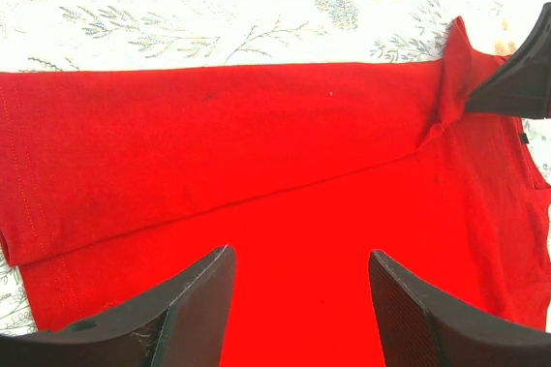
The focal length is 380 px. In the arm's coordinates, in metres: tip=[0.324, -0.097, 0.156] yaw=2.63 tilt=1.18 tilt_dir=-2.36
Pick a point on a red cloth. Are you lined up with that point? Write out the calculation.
Red cloth: at (308, 167)
Where the gripper would land, going straight down: (190, 271)
Gap right in the image: about 0.094 m
Gap up in the image: about 0.092 m
Image right, in the arm's axes = (cos(yaw), sin(yaw)) = (cos(2.63), sin(2.63)) = (-0.872, 0.490)
Image up, in the arm's axes = (-sin(yaw), cos(yaw)) = (-0.490, -0.872)
Move = gap right * image right + gap up * image up = 0.094 * (-0.872, 0.490) + 0.092 * (-0.490, -0.872) = (-0.127, -0.034) m
New position = tip + move = (0.324, -0.097) + (-0.127, -0.034) = (0.197, -0.131) m
Length of the move = sqrt((-0.127)^2 + (-0.034)^2) = 0.131 m
Lined up (within 0.02 m)? 0.131 >= 0.02, so no
